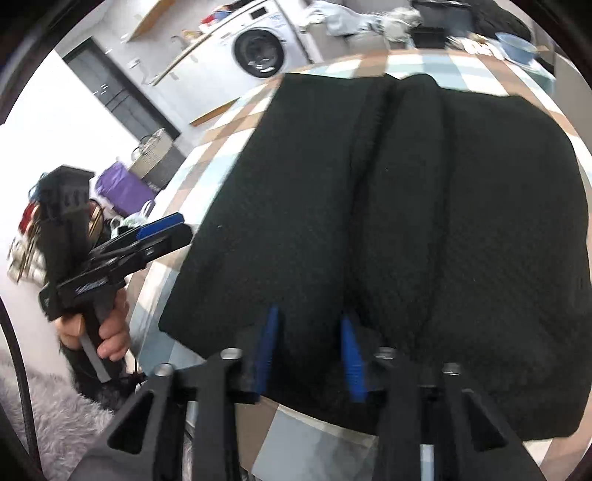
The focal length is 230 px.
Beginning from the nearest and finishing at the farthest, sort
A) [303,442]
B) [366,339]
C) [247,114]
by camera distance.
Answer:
[366,339] → [303,442] → [247,114]

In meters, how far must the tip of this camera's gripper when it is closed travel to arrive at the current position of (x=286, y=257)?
0.045

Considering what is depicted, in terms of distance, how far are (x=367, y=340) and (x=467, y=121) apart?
0.230 meters

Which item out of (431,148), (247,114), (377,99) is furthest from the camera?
(247,114)

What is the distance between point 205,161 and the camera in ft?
1.201

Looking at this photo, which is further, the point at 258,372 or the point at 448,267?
the point at 448,267

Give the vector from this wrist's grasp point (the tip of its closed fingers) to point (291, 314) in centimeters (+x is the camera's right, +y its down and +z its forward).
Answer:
(-1.0, -0.1, 0.1)

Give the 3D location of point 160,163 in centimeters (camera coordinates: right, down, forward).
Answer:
(-105.8, -66.6, 128.4)

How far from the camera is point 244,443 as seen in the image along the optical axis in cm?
12.2

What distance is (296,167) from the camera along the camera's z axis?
0.188m

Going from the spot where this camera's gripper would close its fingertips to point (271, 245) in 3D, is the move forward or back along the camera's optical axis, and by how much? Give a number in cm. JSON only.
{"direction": "forward", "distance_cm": 3.4}

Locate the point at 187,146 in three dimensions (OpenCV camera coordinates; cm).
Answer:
(-148.1, -135.5, 229.6)

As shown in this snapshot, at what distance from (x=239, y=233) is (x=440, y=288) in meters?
0.154

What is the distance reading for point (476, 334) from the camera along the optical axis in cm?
9.4

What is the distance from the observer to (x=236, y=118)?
420 mm

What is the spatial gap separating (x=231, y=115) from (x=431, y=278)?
0.552m

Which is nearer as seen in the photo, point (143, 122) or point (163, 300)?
point (163, 300)

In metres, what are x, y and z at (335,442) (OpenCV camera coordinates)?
(0.019, 0.119, 0.106)

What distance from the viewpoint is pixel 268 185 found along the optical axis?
0.192m

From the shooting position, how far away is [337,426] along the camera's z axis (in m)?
0.111

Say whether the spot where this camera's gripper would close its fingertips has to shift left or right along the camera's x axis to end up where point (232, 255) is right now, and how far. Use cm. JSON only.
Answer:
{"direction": "left", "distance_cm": 6.0}

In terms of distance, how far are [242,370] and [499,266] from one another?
154mm

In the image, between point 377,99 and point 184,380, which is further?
point 377,99

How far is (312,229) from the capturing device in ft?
0.500

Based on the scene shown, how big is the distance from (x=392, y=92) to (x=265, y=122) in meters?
0.152

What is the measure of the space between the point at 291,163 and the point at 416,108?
0.138 meters

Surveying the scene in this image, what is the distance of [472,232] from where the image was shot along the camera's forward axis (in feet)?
0.398
